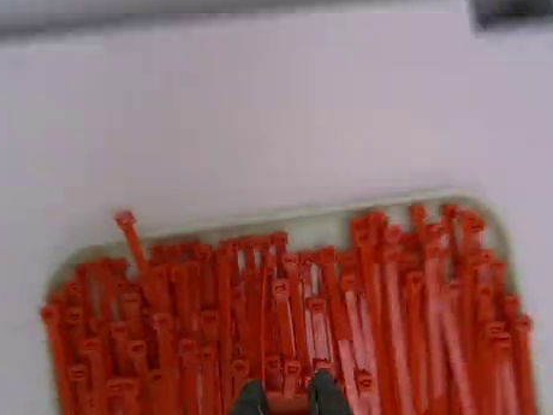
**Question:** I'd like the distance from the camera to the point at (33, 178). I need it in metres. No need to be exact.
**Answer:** ~0.27 meters

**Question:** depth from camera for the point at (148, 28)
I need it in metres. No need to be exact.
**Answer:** ~0.30 meters

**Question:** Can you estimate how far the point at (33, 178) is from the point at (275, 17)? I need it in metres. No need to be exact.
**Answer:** ~0.18 meters

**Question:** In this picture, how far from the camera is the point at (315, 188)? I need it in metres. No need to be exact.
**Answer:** ~0.28 meters

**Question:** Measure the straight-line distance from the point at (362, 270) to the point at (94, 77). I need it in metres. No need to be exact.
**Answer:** ~0.19 meters

